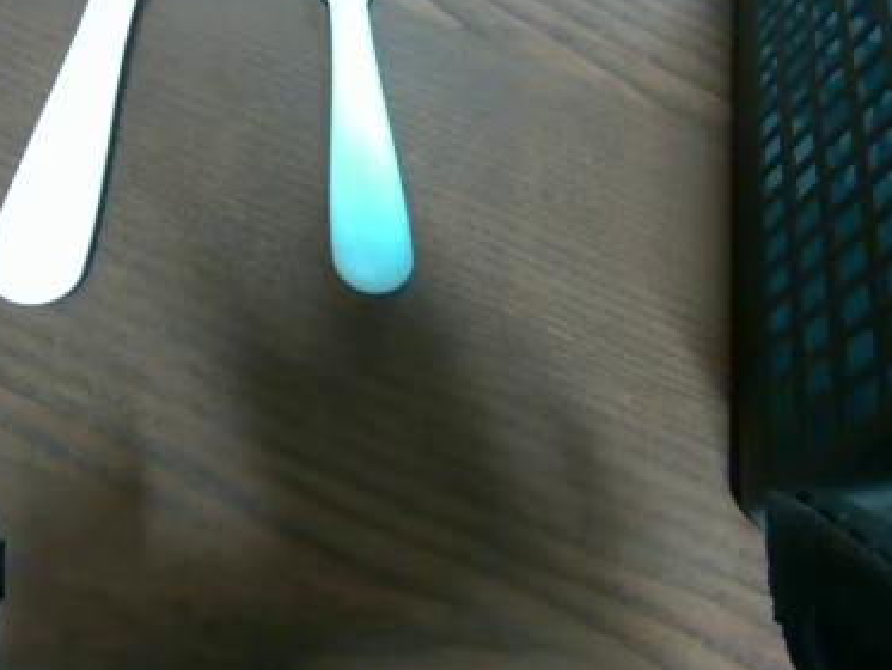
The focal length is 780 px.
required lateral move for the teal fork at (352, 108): left
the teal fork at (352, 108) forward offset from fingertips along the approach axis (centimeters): 16
